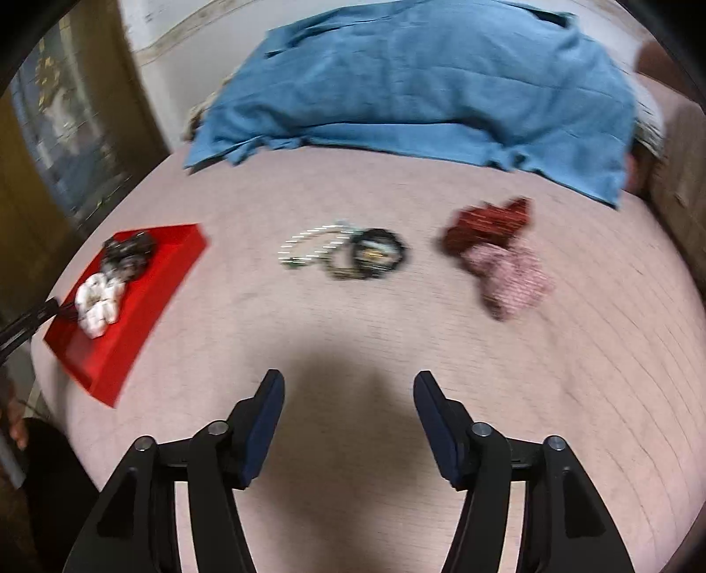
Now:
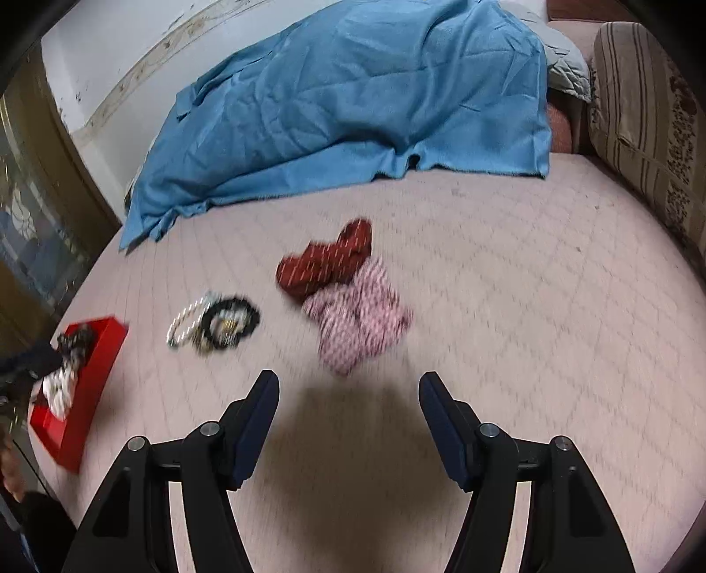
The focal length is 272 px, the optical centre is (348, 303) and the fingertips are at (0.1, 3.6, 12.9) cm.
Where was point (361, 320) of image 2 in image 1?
[524, 277]
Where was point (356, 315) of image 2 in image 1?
[521, 272]
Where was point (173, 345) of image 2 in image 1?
[293, 265]
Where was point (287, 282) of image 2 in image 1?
[471, 230]
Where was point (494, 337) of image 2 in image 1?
[597, 317]
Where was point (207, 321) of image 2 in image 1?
[344, 247]
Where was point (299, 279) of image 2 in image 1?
[485, 230]
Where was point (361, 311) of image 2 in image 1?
[524, 270]
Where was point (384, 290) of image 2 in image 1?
[534, 259]
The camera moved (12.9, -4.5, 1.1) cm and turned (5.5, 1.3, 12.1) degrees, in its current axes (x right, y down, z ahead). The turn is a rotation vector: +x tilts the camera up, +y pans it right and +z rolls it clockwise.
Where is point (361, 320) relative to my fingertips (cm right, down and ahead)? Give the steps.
Match in image 1: (524, 277)
Lens distortion: too large to triangulate
Depth by eye ≈ 18.9 cm
Right of the camera = (x - centre x) * depth / focal length = (361 - 348) * 18.9 / 272 = 0.9 cm
Down from the camera = (y - centre y) * depth / focal length = (320 - 303) * 18.9 / 272 = 1.2 cm
From the fingertips = (right, down, depth) - fingertips = (0.9, 1.2, 18.9) - (0.1, 3.6, 12.9) = (0.8, -2.4, 6.0) cm
Is that point where the fingertips would close? no
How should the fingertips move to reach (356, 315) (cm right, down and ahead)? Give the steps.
Match in image 1: (521, 272)
Lens distortion: too large to triangulate
Depth by eye ≈ 19.2 cm
Right of the camera = (x - centre x) * depth / focal length = (356 - 348) * 19.2 / 272 = 0.6 cm
Down from the camera = (y - centre y) * depth / focal length = (315 - 303) * 19.2 / 272 = 0.8 cm
From the fingertips = (right, down, depth) - fingertips = (0.6, 0.8, 19.2) - (0.1, 3.6, 12.9) = (0.5, -2.8, 6.3) cm
Is that point where the fingertips would close? no
